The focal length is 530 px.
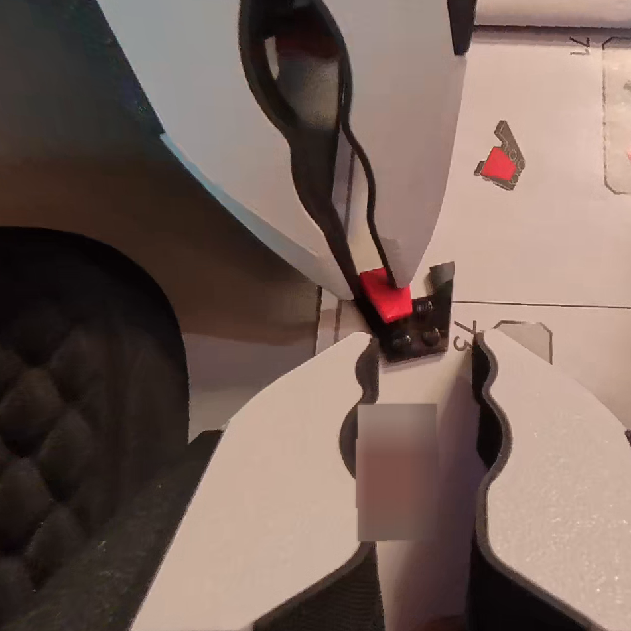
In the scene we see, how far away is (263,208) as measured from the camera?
0.129 m

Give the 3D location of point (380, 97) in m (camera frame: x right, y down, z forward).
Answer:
(0.015, -0.043, 0.113)

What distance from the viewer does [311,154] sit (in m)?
0.176

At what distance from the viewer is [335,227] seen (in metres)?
0.135

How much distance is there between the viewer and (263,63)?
0.127 metres

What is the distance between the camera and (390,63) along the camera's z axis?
0.110 m

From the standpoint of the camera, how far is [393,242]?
0.129 meters

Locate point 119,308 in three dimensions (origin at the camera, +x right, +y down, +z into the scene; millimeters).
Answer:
(-48, 0, 156)

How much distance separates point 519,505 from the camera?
0.072m

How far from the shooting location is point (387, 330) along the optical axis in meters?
0.147

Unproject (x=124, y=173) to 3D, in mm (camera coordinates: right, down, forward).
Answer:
(-55, -42, 189)

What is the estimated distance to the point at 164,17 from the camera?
11.5cm
